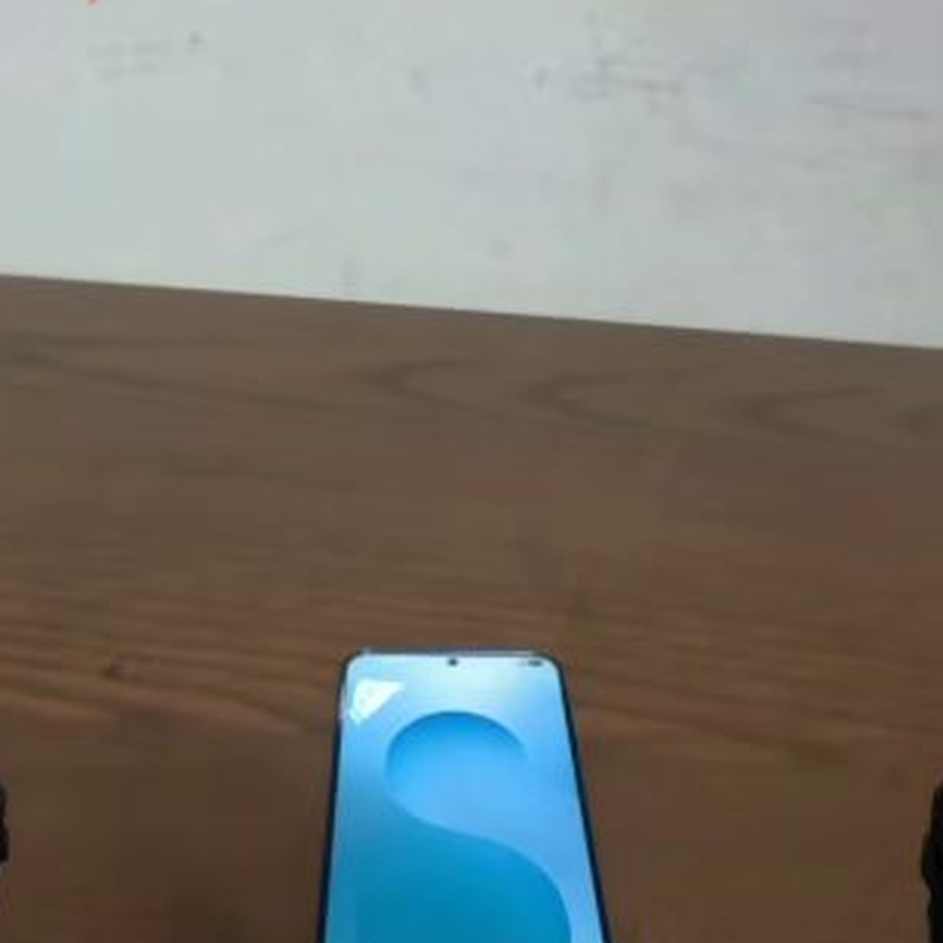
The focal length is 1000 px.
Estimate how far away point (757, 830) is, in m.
0.299
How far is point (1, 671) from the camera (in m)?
0.328
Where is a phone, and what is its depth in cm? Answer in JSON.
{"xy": [465, 904], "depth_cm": 26.1}
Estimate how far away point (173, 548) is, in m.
0.392
